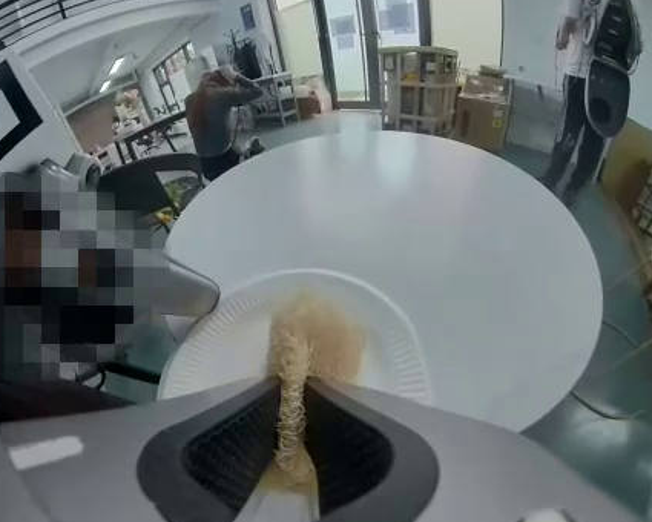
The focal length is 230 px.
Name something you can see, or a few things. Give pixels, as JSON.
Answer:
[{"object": "white plate", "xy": [396, 341]}]

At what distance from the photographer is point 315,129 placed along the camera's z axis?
117.51 inches

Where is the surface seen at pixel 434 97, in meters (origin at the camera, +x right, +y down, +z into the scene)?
(0.985, -1.413, 1.719)

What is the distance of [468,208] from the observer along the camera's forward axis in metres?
0.240

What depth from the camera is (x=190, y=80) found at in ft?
12.387

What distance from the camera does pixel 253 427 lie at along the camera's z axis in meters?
0.080

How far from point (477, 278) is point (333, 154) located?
28.7cm

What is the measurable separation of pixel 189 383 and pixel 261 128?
407.7cm

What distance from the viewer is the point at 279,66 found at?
3.367 metres

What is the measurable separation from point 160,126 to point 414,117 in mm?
2142

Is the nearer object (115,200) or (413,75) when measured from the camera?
(115,200)

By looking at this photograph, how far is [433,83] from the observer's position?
1.616 m

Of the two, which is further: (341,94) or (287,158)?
(341,94)

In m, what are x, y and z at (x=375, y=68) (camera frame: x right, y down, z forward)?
(0.818, -2.892, 2.915)

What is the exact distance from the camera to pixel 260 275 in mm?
202

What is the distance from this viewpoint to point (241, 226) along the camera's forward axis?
25.6 cm

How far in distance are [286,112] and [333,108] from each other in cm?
97.1

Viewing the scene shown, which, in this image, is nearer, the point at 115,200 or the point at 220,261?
the point at 220,261
